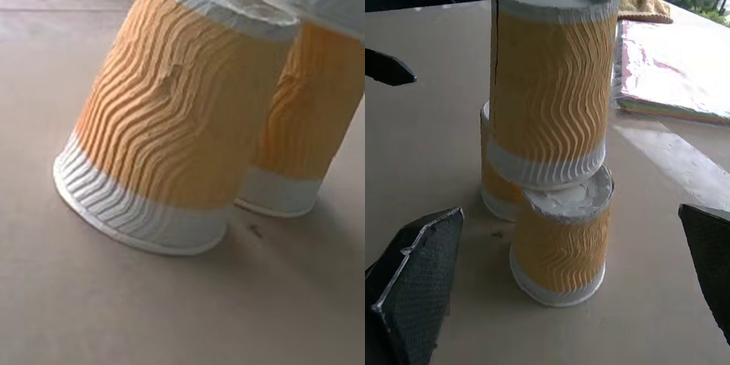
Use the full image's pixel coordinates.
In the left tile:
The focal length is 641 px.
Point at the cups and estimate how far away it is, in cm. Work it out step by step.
Pixel: (168, 107)
Endpoints: (100, 73), (254, 148)
Span in the image = sqrt((254 - 100)^2 + (148 - 73)^2) = 171 px
Physical span: about 6.0 cm
Depth = focal length * physical span / span in the image = 641 * 6.0 / 171 = 22.5 cm
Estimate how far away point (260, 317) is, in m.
0.213
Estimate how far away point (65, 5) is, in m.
0.411
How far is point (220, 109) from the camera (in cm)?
20.5
